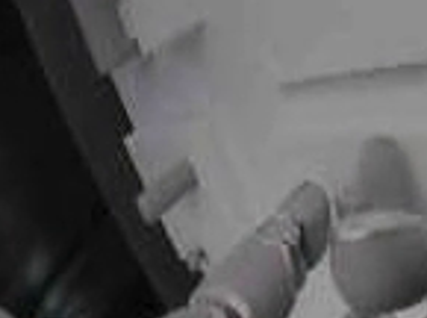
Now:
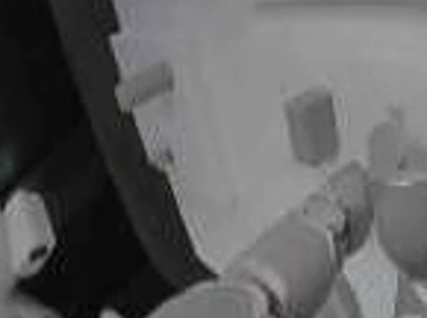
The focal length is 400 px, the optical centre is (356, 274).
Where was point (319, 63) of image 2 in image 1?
[375, 145]
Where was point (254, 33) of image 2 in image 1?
[287, 118]
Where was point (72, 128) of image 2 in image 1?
[98, 226]
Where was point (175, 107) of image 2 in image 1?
[202, 206]
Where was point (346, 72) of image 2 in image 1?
[410, 152]
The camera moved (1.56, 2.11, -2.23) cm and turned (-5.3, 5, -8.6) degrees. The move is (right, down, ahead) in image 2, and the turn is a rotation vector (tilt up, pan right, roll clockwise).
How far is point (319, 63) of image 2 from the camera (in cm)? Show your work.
Match in image 1: (375, 145)
Lens distortion: too large to triangulate
Depth ≈ 15.0 cm
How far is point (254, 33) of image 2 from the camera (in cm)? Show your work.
Match in image 1: (287, 118)
Lens distortion: too large to triangulate
Depth ≈ 17.9 cm
